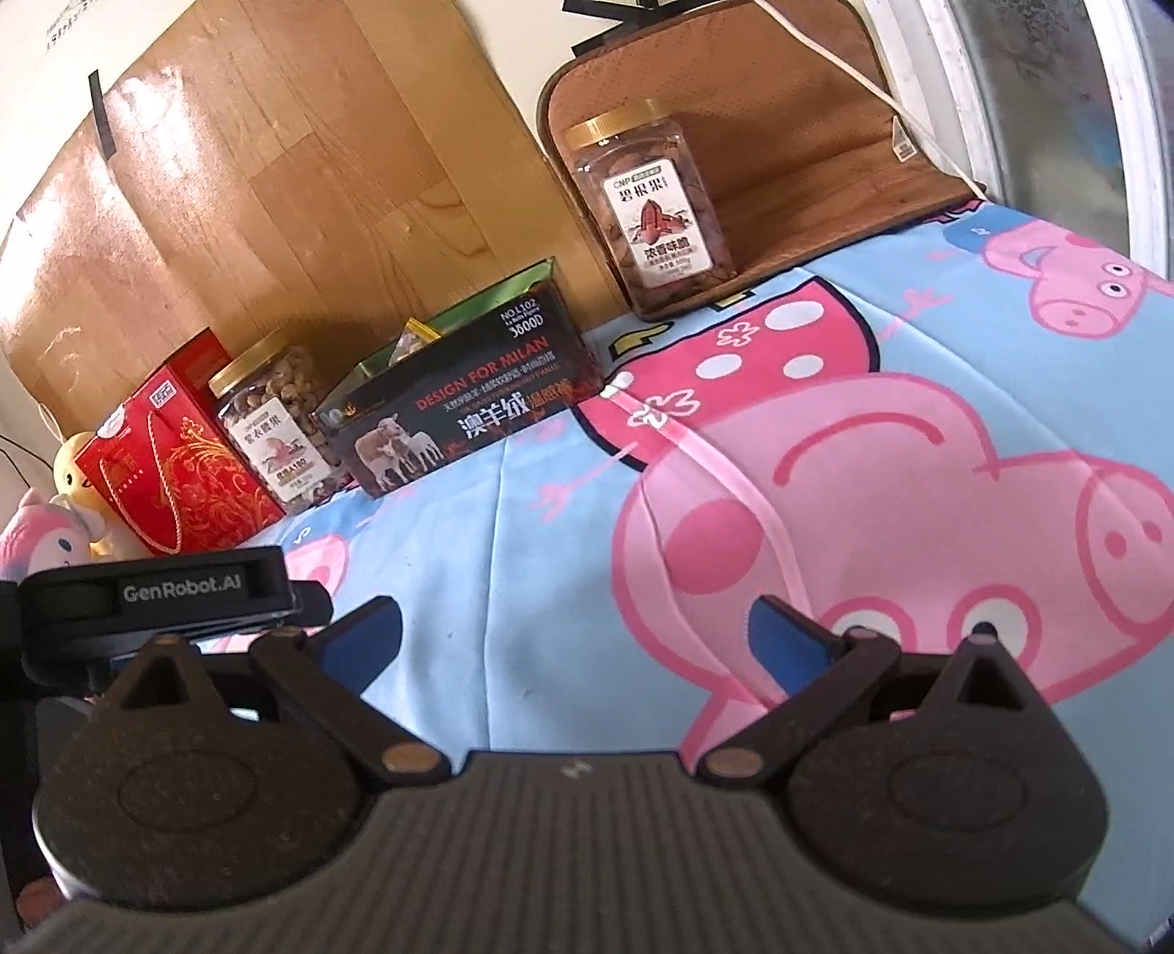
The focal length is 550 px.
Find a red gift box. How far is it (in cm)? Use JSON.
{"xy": [161, 461], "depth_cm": 42.3}
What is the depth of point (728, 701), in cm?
15.7
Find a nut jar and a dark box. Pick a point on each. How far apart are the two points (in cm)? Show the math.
Nut jar: pixel (637, 177), depth ≈ 36.4 cm
Dark box: pixel (511, 362), depth ≈ 34.2 cm
Difference in the image plane ≈ 17.4 cm
Depth difference = 36.4 - 34.2 = 2.2 cm
Total distance = sqrt(difference in the image plane^2 + depth difference^2) = sqrt(17.4^2 + 2.2^2) = 17.5 cm
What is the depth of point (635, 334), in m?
0.411
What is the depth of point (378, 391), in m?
0.350
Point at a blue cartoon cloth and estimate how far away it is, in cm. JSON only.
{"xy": [915, 439], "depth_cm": 19.4}
